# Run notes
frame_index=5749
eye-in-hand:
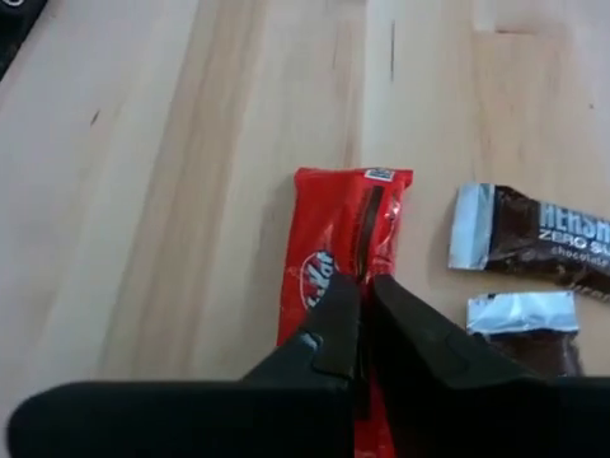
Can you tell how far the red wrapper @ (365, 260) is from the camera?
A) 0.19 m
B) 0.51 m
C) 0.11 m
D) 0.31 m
C
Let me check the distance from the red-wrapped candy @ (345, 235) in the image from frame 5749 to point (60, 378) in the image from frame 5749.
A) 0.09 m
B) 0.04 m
A
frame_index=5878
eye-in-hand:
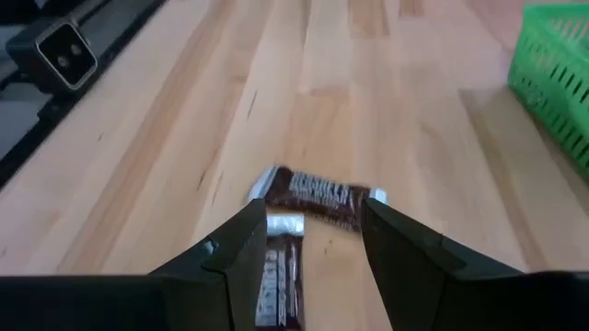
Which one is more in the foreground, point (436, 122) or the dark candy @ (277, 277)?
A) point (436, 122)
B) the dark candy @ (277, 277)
B
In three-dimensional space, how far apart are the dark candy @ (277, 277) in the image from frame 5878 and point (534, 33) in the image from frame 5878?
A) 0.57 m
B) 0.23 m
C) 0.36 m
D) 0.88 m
B
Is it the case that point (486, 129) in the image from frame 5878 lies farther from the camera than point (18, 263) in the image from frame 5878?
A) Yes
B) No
A
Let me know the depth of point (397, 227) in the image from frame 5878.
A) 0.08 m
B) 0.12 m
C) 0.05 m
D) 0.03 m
A
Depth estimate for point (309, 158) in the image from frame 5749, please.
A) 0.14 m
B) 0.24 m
A
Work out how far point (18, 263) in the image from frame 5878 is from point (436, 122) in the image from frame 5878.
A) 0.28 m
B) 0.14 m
A
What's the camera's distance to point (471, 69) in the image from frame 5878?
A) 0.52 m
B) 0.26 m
B
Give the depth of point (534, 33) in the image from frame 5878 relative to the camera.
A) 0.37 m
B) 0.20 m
B
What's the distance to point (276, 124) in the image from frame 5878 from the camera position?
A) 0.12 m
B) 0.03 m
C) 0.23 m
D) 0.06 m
C
